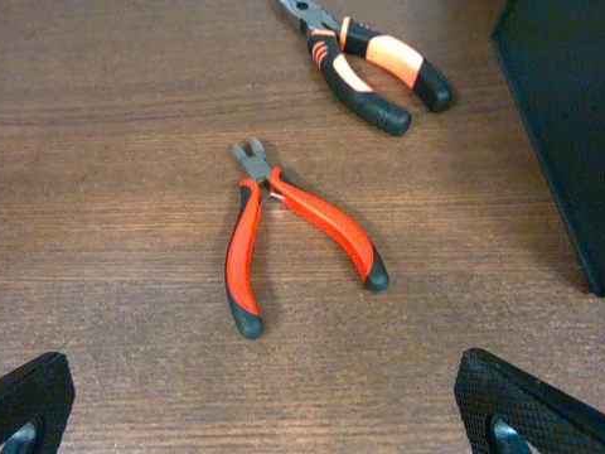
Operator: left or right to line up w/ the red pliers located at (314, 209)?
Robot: right
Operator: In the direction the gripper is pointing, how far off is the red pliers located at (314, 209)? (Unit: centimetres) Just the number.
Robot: 11.6
